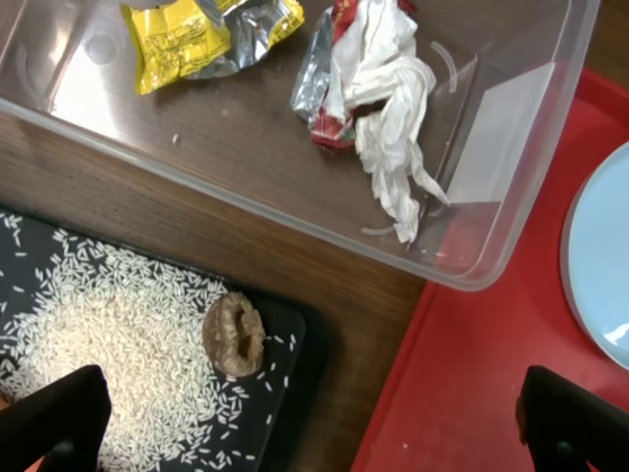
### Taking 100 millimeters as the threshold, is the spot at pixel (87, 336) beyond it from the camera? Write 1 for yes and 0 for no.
1

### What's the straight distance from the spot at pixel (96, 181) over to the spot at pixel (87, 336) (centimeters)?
Approx. 9.7 centimeters.

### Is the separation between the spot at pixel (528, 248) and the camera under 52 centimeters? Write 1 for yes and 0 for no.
1

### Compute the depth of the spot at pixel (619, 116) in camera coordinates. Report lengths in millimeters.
Approx. 321 millimeters.

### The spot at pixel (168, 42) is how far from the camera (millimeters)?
Approx. 252 millimeters.

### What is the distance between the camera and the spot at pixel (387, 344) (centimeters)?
Approx. 29.8 centimeters.

